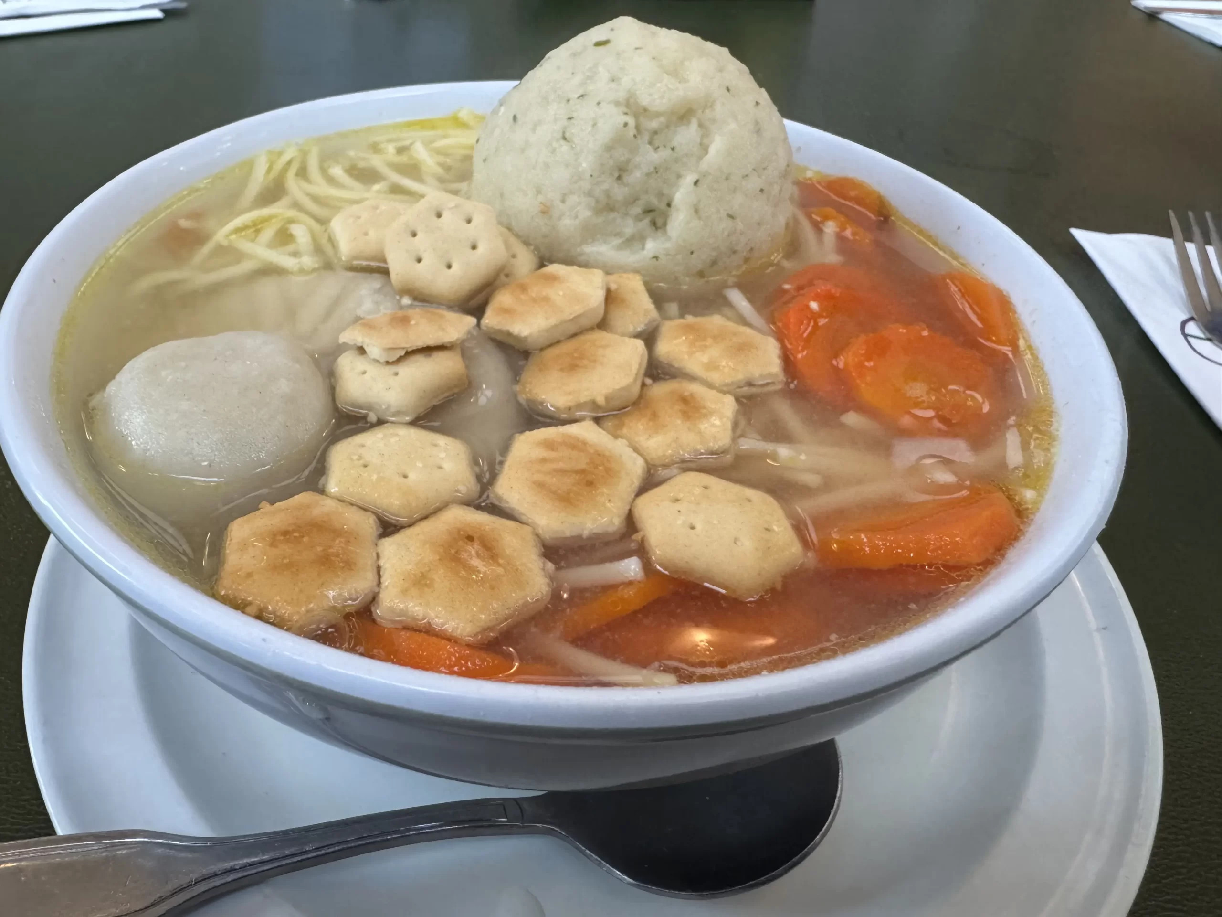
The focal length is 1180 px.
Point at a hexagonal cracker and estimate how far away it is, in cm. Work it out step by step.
Location: (462, 575)
Opposite edges: (382, 581), (551, 569)
Apparent size = sqrt((551 - 382)**2 + (581 - 569)**2) = 169 px
True size ~ 2.4 cm
Distance = focal length * true size / apparent size = 1180 * 2.4 / 169 = 16.8 cm
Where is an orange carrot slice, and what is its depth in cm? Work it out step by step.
Location: (920, 532)
Opposite edges: (815, 547), (1016, 520)
Apparent size = sqrt((1016 - 815)**2 + (547 - 520)**2) = 203 px
True size ~ 3.1 cm
Distance = focal length * true size / apparent size = 1180 * 3.1 / 203 = 18.0 cm
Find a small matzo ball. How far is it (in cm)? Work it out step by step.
Location: (638, 158)
Opposite edges: (479, 136), (787, 177)
Apparent size = sqrt((787 - 479)**2 + (177 - 136)**2) = 311 px
True size ~ 5.9 cm
Distance = focal length * true size / apparent size = 1180 * 5.9 / 311 = 22.4 cm
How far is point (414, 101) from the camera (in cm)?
28.0
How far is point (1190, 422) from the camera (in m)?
0.300
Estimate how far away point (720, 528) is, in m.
0.175
